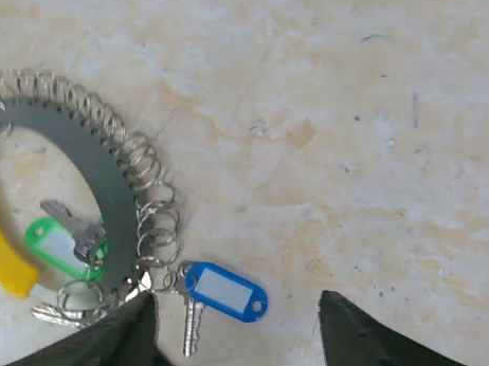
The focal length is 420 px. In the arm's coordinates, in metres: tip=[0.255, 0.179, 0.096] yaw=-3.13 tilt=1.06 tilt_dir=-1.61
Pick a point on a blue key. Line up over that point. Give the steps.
Blue key: at (222, 290)
Going straight down, the gripper lands at: (231, 306)
Error right in the image: about -0.005 m
Error up in the image: about 0.009 m
Image right, in the arm's axes = (cos(yaw), sin(yaw)) = (cos(-3.13), sin(-3.13)) = (-1.000, -0.012)
Image up, in the arm's axes = (-sin(yaw), cos(yaw)) = (0.012, -1.000)
Move = error right * image right + error up * image up = -0.005 * (-1.000, -0.012) + 0.009 * (0.012, -1.000) = (0.005, -0.009) m
Target = tip + move = (0.255, 0.179) + (0.005, -0.009) = (0.260, 0.170) m
Distance to move = sqrt(0.005^2 + (-0.009)^2) = 0.010 m
Lined up before the move (within 0.02 m)? 0.010 < 0.02, so yes
